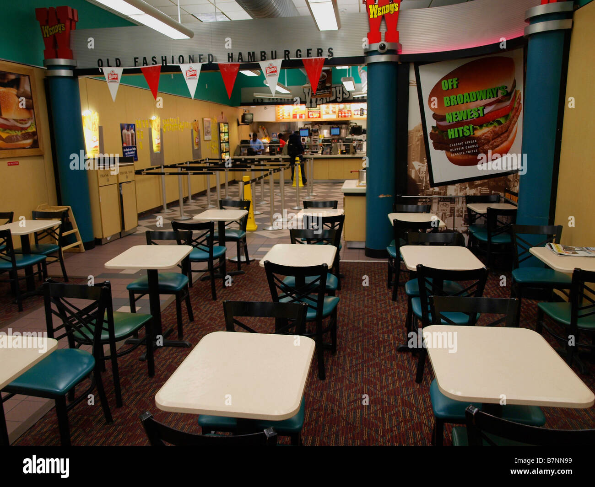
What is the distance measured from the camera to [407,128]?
248 inches

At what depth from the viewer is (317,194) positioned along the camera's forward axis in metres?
12.8

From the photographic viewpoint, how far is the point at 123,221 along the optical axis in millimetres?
8094

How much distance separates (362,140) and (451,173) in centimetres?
1077

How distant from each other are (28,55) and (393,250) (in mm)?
5867

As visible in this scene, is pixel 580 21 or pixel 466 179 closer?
pixel 580 21

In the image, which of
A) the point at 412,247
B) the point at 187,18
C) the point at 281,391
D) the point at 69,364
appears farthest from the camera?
the point at 187,18

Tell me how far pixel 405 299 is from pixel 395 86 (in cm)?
287

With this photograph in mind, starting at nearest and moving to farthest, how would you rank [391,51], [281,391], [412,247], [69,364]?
1. [281,391]
2. [69,364]
3. [412,247]
4. [391,51]

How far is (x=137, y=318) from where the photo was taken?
3.37 m

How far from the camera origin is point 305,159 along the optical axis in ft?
42.4

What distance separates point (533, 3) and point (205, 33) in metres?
4.10

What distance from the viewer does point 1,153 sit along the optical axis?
20.4 feet

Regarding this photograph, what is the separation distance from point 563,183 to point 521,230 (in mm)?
806

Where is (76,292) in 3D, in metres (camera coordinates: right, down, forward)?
(-1.36, 0.30, 2.84)

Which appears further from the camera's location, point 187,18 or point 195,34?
point 187,18

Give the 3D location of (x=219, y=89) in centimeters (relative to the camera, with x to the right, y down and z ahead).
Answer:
(-249, -490, 1464)

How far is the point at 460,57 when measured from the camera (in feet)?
19.0

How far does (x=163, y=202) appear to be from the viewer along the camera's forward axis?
10711 mm

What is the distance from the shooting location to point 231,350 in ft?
7.31

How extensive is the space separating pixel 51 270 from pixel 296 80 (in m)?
12.6

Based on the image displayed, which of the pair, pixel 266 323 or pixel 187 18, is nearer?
pixel 266 323

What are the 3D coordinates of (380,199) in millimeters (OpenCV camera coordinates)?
(1146, -606, 6355)
